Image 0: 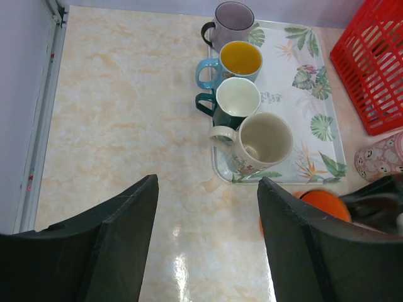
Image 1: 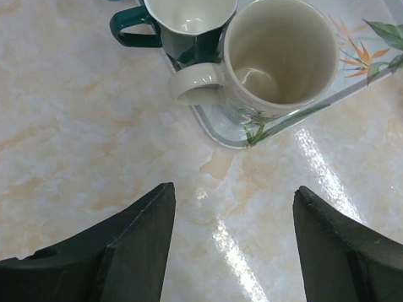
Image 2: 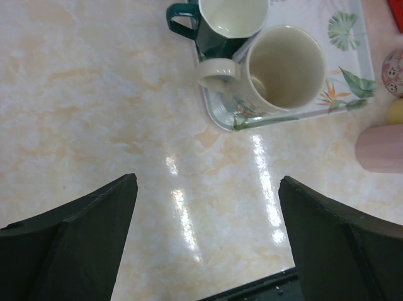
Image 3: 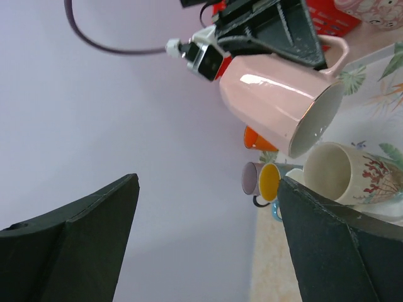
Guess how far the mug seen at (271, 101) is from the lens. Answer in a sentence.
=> The photo places the mug seen at (271, 101) at a depth of 22.9 centimeters.
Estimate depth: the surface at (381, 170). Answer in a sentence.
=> From the viewpoint of this photo, the surface at (381, 170) is 34.9 centimeters away.
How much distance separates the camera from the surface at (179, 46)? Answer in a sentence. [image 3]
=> The surface at (179, 46) appears at a camera distance of 32.2 centimeters.
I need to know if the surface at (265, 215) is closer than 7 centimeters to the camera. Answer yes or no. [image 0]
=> no
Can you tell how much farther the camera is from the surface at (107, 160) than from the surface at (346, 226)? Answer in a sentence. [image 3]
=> The front-to-back separation from the surface at (346, 226) back to the surface at (107, 160) is 58.8 centimeters.
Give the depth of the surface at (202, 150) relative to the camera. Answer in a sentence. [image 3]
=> The surface at (202, 150) appears at a camera distance of 75.2 centimeters.
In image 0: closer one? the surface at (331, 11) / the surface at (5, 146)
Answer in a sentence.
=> For the surface at (331, 11) versus the surface at (5, 146), closer to the camera is the surface at (5, 146).
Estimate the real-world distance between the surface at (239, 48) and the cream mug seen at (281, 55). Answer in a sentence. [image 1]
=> The 3D distance between the surface at (239, 48) and the cream mug seen at (281, 55) comes to 4.8 centimeters.
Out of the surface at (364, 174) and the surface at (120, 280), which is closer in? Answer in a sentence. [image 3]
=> Checking the surface at (364, 174) against the surface at (120, 280), the one with less depth is the surface at (364, 174).
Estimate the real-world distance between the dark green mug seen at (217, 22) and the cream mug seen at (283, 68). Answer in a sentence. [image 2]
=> The direct distance between the dark green mug seen at (217, 22) and the cream mug seen at (283, 68) works out to 10.3 centimeters.
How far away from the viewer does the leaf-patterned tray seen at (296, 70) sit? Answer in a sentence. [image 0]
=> From the lens, the leaf-patterned tray seen at (296, 70) is about 63.5 centimeters away.
